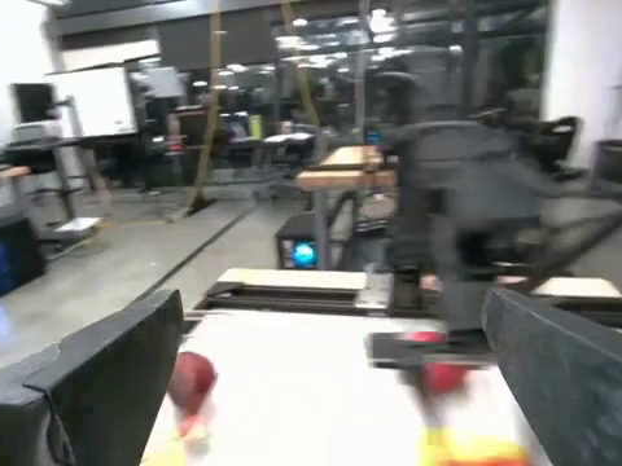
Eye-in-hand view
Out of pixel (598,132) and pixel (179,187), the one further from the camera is pixel (179,187).
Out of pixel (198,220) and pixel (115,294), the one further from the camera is pixel (198,220).
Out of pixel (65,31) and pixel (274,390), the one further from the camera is pixel (65,31).
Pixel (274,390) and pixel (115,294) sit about 2.49 m from each other.
